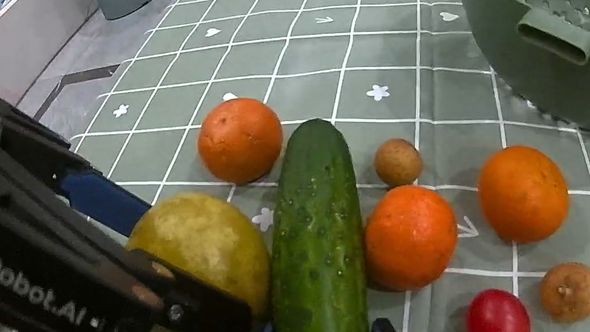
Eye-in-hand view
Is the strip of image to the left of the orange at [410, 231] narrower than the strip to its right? no
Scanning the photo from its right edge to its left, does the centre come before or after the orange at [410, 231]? after
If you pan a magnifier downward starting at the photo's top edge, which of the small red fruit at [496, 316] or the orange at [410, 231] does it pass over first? the orange
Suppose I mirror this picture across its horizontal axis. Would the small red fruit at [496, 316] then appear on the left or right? right
